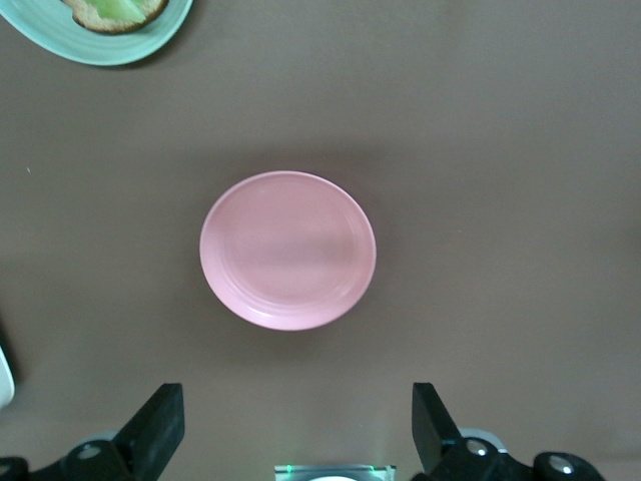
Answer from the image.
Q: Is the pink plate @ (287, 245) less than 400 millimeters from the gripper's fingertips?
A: yes
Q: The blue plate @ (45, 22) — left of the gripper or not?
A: yes
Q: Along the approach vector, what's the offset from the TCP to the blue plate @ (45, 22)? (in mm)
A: 209 millimeters or so.
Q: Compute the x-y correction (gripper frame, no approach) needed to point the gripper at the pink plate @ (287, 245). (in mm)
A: You'd move 32 millimeters left and 36 millimeters up.
